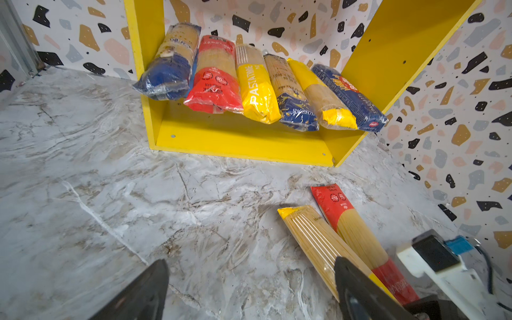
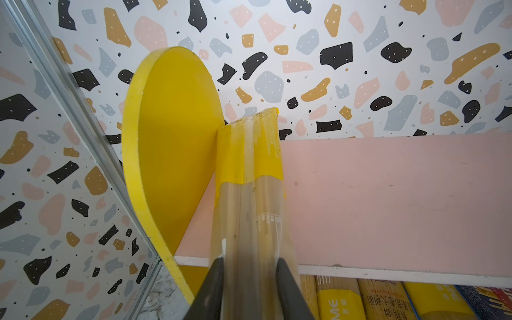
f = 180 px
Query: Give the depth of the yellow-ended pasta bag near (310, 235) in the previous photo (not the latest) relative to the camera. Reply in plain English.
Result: Relative to the camera, the yellow-ended pasta bag near (310, 235) in the previous photo (not the latest) sits at a depth of 12.3 inches.
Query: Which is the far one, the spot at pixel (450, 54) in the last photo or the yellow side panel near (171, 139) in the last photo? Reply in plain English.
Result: Between the yellow side panel near (171, 139) in the last photo and the spot at pixel (450, 54) in the last photo, the one that lies farther from the camera is the spot at pixel (450, 54) in the last photo.
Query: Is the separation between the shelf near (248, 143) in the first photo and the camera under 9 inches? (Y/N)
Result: N.
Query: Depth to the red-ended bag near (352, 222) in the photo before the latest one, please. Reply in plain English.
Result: The red-ended bag near (352, 222) in the photo before the latest one has a depth from the camera of 15.2 inches.
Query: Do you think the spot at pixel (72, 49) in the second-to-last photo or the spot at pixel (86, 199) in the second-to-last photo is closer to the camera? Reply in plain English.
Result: Weighing the spot at pixel (72, 49) in the second-to-last photo against the spot at pixel (86, 199) in the second-to-last photo for camera distance, the nearer is the spot at pixel (86, 199) in the second-to-last photo.
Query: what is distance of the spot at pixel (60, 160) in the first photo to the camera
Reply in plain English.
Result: The distance from the camera to the spot at pixel (60, 160) in the first photo is 12.7 inches.
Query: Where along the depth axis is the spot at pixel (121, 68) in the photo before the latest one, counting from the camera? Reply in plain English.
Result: The distance from the camera to the spot at pixel (121, 68) in the photo before the latest one is 20.8 inches.
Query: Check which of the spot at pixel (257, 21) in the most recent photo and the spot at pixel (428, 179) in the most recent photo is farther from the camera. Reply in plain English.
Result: Of the spot at pixel (257, 21) in the most recent photo and the spot at pixel (428, 179) in the most recent photo, the more distant from the viewpoint is the spot at pixel (257, 21) in the most recent photo.
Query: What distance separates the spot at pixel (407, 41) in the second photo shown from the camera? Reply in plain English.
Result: Relative to the camera, the spot at pixel (407, 41) in the second photo shown sits at a depth of 12.0 inches.
